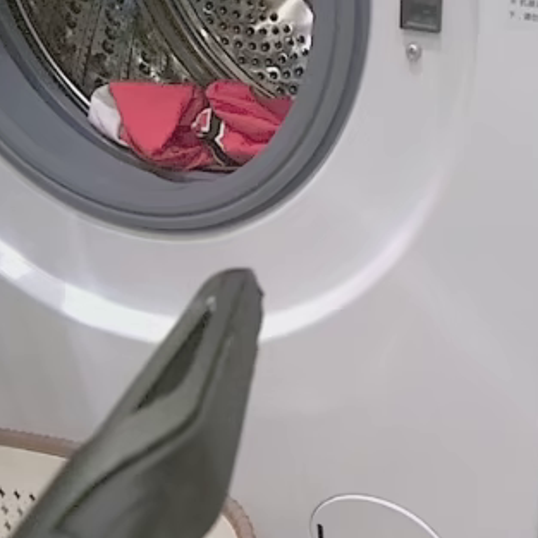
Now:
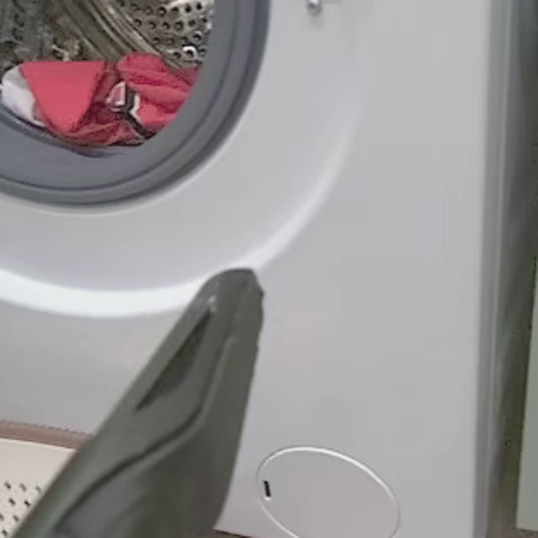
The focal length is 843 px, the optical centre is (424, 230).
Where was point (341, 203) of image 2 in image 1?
[423, 254]
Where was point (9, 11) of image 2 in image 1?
[101, 23]
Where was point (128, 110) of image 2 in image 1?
[212, 137]
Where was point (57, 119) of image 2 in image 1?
[141, 140]
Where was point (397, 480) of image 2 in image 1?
out of view
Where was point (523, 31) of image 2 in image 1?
out of view
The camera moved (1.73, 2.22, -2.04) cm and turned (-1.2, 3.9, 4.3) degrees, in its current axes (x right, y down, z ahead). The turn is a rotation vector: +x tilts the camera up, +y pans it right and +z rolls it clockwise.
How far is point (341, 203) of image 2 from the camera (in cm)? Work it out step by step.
Match in image 1: (423, 254)
Lens distortion: small
Corrected for the turn = (423, 254) rotated by (1.2, -3.9, -4.3) degrees = (367, 239)
Parallax in y = 239 - 203 = 36 px
Pixels from centre = 239 - 230 = 9 px
Depth = (focal length * move down - pixels from centre * move ahead) / parallax = (843 * 2.22 - 9 * (-2.04)) / 36 = (1871.46 - (-18.36)) / 36 = 1889.82 / 36 = 52.5 cm
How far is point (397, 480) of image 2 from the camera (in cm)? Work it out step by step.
Match in image 1: out of view, so can't triangulate
Estimated depth ~ 62.9 cm
